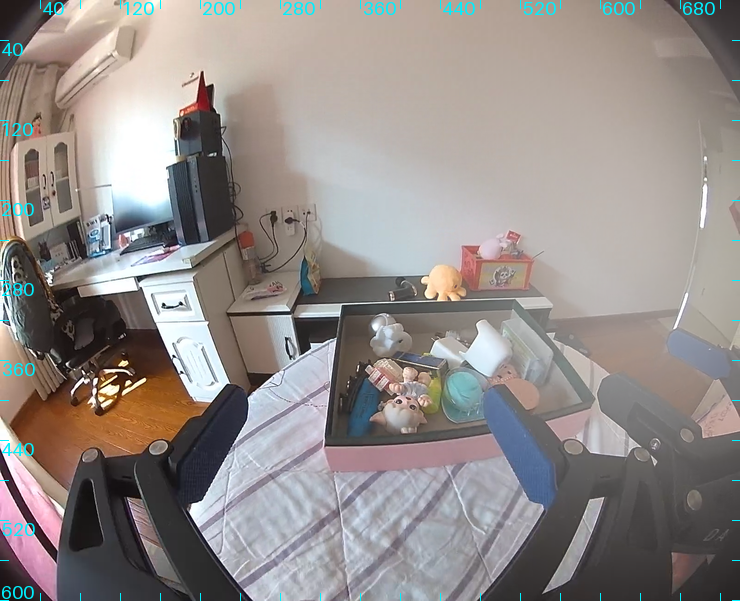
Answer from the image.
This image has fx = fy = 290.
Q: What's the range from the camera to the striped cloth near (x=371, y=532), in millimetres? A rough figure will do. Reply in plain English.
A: 182 millimeters, roughly.
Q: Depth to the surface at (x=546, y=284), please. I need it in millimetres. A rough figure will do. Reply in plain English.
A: Maybe 1495 millimeters.
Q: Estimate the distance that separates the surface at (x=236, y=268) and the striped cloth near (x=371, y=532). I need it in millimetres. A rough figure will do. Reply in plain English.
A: I'd say 1261 millimeters.
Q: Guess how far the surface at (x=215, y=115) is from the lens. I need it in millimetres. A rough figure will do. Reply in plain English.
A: The surface at (x=215, y=115) sits about 965 millimeters away.
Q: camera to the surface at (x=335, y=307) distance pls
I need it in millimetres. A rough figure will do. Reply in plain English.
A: It's about 1201 millimeters away.
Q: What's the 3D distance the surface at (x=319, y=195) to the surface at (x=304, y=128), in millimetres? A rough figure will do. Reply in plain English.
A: Estimated: 349 millimeters.
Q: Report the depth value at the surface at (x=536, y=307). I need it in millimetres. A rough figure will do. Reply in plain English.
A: Close to 1125 millimeters.
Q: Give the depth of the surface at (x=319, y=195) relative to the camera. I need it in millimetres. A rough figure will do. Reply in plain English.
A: The depth is 1292 millimeters.
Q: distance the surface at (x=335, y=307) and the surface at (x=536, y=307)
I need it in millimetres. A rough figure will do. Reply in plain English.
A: approx 908 millimeters
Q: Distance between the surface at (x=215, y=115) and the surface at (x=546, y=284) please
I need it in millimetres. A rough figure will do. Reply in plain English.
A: Close to 2026 millimeters.
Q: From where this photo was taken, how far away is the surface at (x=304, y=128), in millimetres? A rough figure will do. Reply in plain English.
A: About 1141 millimeters.
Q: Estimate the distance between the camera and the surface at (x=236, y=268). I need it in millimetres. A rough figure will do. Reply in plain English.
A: 1233 millimeters.
